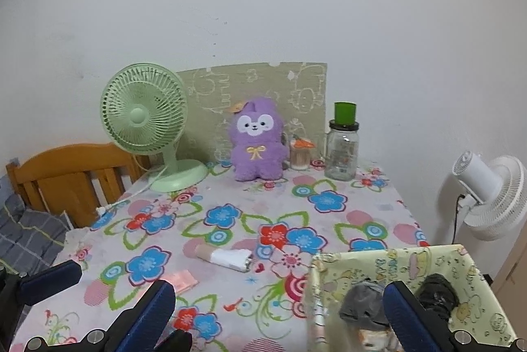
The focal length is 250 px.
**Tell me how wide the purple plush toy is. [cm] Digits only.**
13.3

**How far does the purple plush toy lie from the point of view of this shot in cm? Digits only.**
59.1

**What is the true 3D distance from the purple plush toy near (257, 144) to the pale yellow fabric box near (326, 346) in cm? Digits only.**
50.4

